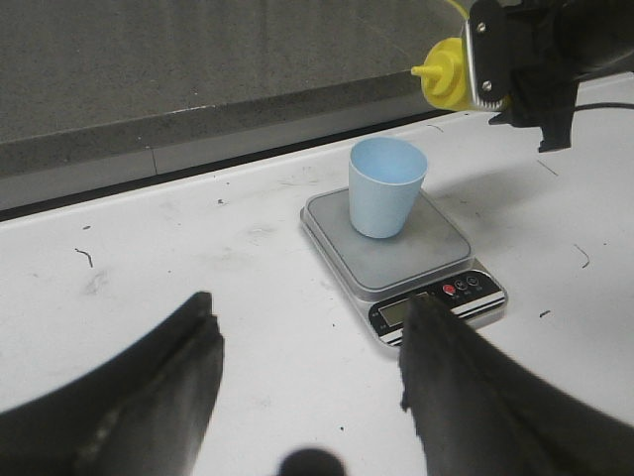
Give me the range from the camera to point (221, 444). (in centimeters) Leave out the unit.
37.5
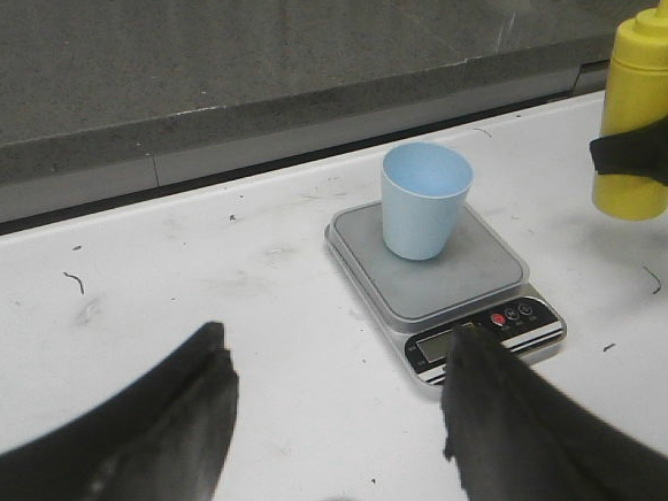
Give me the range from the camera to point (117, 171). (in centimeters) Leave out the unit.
56.7
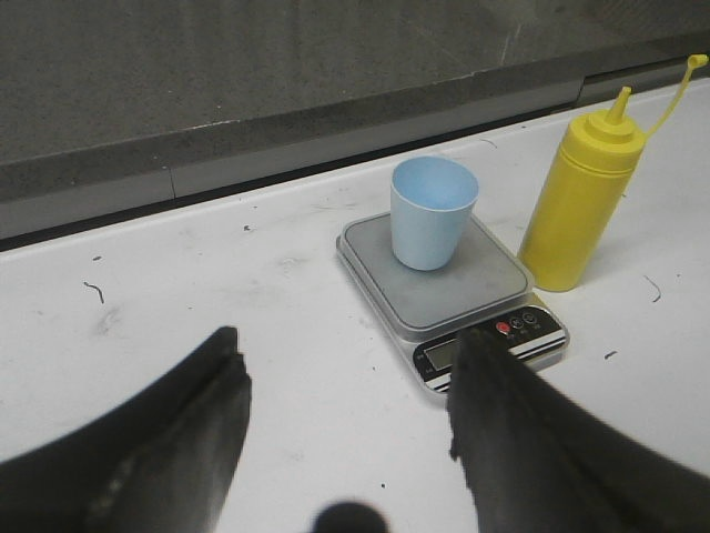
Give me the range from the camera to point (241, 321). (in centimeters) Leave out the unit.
49.1
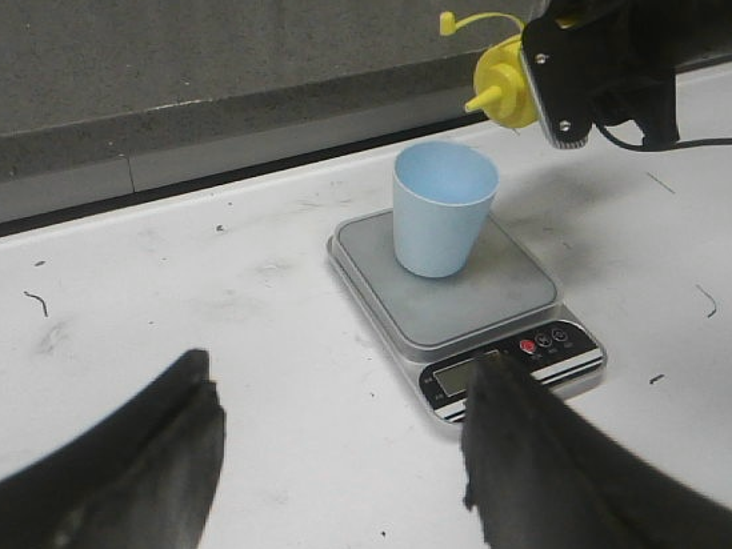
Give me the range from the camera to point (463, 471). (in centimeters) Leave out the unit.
42.5
